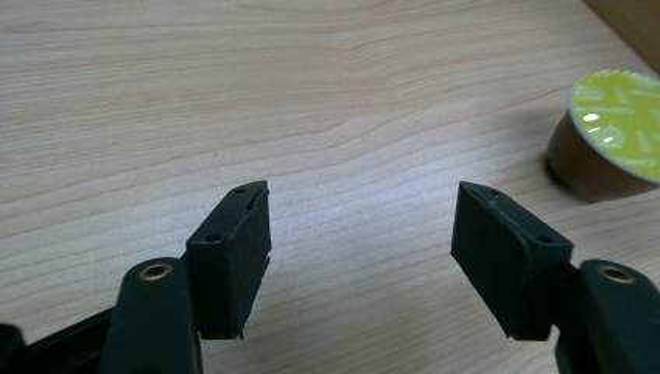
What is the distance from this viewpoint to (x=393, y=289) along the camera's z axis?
0.123 m

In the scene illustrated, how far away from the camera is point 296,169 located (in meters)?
0.144

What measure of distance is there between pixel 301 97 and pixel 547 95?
0.130 meters

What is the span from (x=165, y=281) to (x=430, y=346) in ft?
0.304

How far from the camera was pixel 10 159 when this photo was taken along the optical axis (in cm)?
13.5

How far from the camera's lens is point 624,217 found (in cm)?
14.4

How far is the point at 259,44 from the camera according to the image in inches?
7.05

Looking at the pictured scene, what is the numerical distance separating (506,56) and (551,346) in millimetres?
152

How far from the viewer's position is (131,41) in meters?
0.173

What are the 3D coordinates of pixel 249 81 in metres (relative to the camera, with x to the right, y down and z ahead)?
(-0.039, -0.052, 0.166)

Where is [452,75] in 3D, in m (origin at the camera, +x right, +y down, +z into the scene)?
(0.065, -0.060, 0.179)

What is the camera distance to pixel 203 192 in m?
0.135

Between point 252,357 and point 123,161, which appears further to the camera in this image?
point 123,161

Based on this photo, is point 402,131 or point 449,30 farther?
point 449,30

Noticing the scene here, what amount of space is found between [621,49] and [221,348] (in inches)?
10.54

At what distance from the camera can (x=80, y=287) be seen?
0.374 ft

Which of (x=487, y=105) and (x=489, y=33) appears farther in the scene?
(x=489, y=33)
